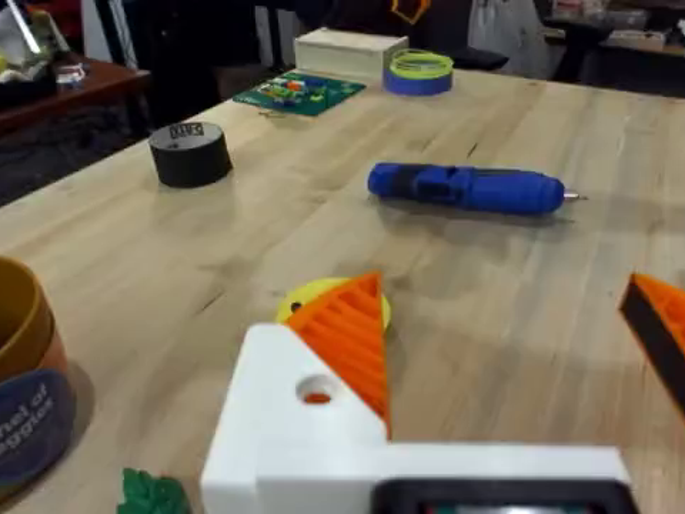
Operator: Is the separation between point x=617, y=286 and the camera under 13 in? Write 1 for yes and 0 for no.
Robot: 0
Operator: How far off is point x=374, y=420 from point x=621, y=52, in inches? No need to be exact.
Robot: The distance is about 79 in.
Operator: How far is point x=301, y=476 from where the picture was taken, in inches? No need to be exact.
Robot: Maybe 4 in.
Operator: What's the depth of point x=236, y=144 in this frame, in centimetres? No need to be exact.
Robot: Somewhere near 73 cm.
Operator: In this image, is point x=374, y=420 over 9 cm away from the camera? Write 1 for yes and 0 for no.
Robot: 1
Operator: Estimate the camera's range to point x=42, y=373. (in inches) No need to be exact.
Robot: Estimated at 12 in.
